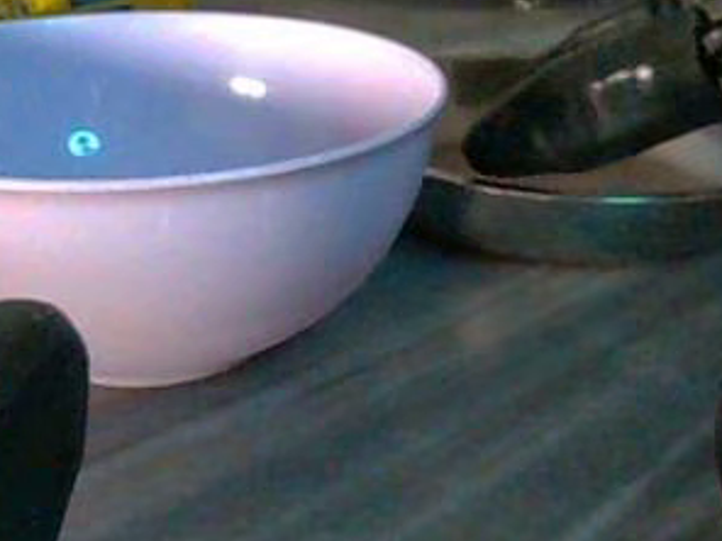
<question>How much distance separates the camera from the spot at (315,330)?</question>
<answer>about 24.3 cm</answer>
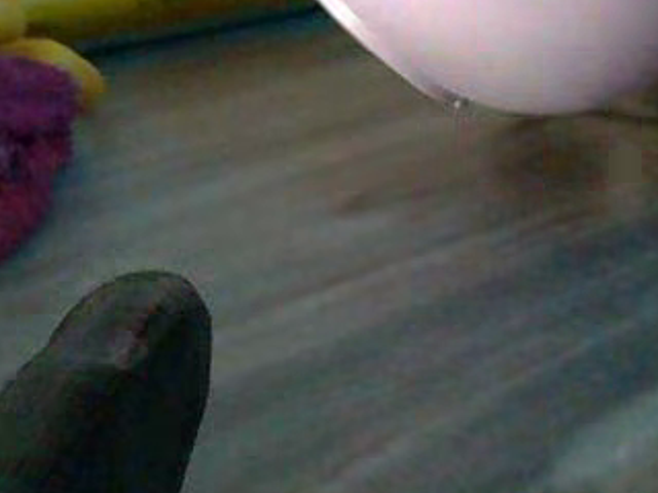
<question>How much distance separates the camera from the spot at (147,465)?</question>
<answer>about 8.0 cm</answer>
